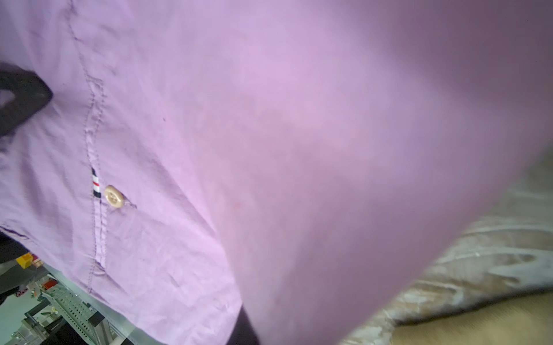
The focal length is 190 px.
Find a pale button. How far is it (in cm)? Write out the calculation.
Position in the image: (114, 197)
Endpoints: (105, 188), (122, 205)
Size in the image = √((122 - 105)² + (205 - 188)²) = 24 px
Real size ≈ 1.8 cm
Depth = focal length · real size / size in the image = 190 · 1.8 / 24 = 14.2 cm
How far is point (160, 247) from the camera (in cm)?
16.0
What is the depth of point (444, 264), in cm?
12.7
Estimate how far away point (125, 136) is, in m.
0.139
